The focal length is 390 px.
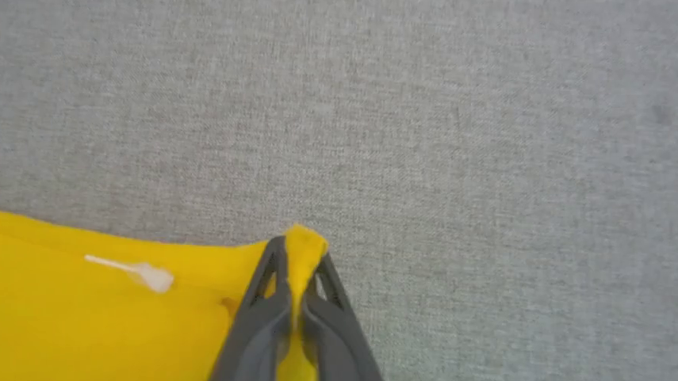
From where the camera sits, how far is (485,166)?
0.472ft

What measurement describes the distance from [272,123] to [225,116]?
1.7 cm

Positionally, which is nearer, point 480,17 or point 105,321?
point 105,321

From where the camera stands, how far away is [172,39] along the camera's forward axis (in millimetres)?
149

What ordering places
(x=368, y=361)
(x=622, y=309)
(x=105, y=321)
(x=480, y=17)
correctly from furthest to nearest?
1. (x=480, y=17)
2. (x=622, y=309)
3. (x=105, y=321)
4. (x=368, y=361)

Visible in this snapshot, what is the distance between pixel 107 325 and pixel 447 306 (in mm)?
106

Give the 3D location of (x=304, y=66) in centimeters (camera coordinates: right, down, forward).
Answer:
(-1.3, -4.6, 15.0)

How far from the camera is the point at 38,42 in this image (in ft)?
0.469

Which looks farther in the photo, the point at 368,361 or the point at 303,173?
the point at 303,173

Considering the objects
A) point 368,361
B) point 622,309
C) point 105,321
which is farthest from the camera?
point 622,309

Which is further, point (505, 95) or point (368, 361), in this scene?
point (505, 95)

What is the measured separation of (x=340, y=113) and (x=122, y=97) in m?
0.081

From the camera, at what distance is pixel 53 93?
136mm

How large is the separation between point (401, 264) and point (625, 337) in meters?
0.073

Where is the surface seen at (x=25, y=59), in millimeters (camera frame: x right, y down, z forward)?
(-123, -53, 140)

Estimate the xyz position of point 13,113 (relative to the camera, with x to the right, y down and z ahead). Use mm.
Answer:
(-122, -30, 132)

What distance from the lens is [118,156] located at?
0.429 ft

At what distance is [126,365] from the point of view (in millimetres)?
107

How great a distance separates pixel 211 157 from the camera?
0.440ft

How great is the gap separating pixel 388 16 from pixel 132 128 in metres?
0.107

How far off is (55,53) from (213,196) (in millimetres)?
90

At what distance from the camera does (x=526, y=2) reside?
17.2 cm

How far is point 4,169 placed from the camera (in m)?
0.125
